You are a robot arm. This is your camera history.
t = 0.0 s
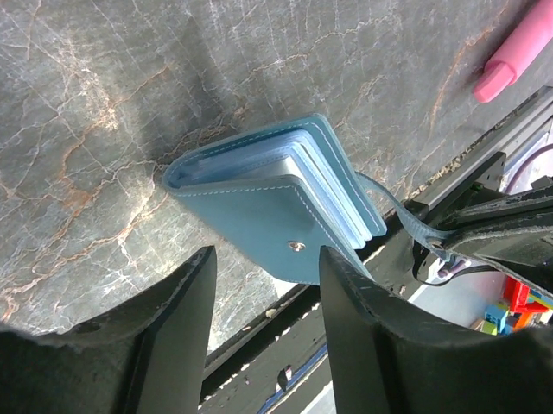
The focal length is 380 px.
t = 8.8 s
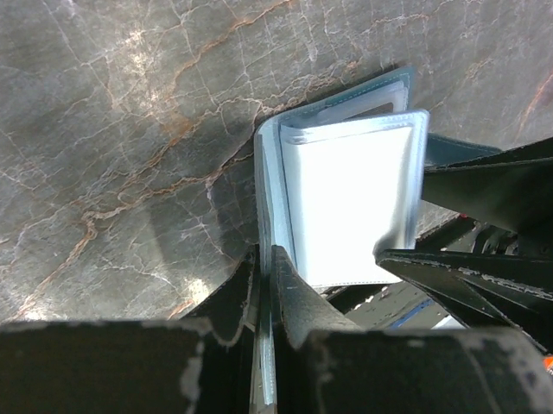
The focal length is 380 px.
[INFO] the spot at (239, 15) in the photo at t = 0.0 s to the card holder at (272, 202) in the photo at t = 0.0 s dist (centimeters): 9.3
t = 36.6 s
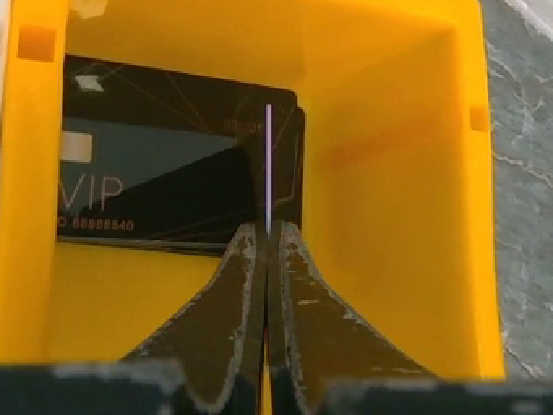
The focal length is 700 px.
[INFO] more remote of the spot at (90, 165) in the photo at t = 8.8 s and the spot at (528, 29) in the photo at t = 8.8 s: spot at (528, 29) in the photo at t = 8.8 s
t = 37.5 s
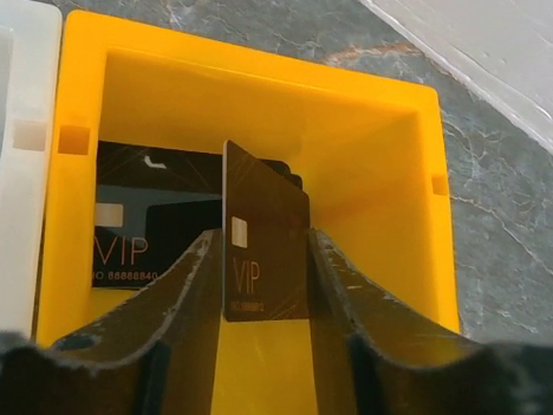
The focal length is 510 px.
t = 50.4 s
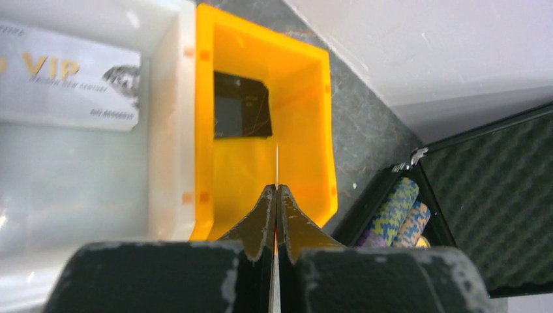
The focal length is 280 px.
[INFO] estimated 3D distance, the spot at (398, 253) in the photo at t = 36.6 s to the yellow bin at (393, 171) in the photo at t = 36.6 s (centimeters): 2.4
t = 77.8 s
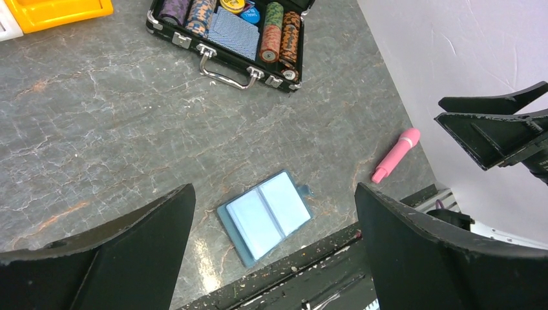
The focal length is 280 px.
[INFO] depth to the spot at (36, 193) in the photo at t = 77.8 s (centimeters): 32.7
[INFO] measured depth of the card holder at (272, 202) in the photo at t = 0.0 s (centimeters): 14.7
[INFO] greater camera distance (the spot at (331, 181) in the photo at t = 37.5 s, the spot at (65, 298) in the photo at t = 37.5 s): spot at (331, 181) in the photo at t = 37.5 s
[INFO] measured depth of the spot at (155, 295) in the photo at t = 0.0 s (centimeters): 9.3
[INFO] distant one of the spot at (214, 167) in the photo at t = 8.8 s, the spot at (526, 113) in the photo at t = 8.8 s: spot at (526, 113) in the photo at t = 8.8 s
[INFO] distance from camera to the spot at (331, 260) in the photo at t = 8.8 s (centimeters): 19.7
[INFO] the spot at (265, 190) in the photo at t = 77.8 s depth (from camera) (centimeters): 47.8
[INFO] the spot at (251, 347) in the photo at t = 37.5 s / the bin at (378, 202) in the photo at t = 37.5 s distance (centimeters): 7.6
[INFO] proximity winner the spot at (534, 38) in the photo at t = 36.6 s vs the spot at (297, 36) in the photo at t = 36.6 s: spot at (297, 36) in the photo at t = 36.6 s
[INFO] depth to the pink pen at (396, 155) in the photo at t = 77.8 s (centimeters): 67.3
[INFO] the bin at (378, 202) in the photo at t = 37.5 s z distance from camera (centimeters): 18.1
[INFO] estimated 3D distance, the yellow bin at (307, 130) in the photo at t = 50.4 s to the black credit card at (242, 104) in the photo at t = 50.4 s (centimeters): 6.9
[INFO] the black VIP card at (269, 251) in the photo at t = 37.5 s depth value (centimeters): 16.7
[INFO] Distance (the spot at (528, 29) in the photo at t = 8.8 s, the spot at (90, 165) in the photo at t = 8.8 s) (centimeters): 28.1
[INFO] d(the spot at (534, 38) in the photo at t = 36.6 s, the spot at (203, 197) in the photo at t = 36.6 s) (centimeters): 18.1
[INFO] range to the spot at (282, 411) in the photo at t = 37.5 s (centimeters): 20.5
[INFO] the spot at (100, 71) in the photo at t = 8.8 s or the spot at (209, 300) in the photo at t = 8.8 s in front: spot at (209, 300) in the photo at t = 8.8 s
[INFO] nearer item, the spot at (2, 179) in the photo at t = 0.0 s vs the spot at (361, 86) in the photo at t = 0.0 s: spot at (2, 179) in the photo at t = 0.0 s
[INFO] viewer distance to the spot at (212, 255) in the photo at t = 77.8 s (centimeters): 40.9
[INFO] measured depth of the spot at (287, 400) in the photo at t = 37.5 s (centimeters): 20.6
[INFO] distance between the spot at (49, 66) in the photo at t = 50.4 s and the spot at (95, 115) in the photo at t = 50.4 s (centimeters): 3.7
